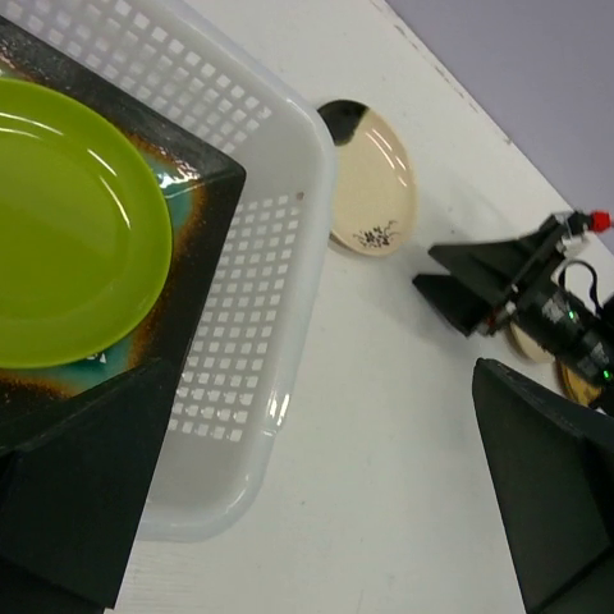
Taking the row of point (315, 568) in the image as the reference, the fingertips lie above it.
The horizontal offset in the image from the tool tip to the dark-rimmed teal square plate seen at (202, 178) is 0.085 m left.
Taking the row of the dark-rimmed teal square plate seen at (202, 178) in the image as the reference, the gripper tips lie below it.
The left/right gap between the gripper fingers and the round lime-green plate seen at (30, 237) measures 0.157 m left.
